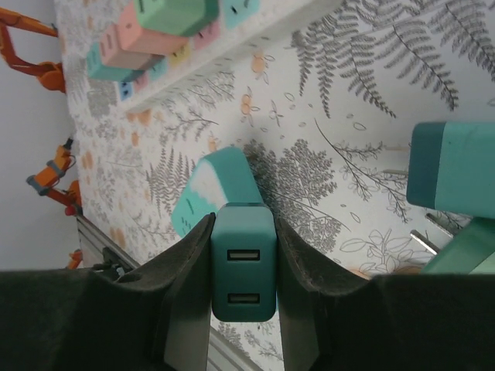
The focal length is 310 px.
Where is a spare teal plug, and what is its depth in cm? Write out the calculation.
Pixel: (452, 178)
Endpoints: (450, 122), (450, 212)
Apparent size = 212 - 122 = 90 px
Real size ≈ 4.0 cm
Depth = focal length * real size / apparent size = 310 * 4.0 / 90 = 13.8 cm
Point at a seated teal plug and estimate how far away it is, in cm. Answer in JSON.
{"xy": [113, 73], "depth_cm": 30.1}
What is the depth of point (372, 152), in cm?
18.7
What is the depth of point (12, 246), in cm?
69.2
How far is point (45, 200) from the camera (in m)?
0.72
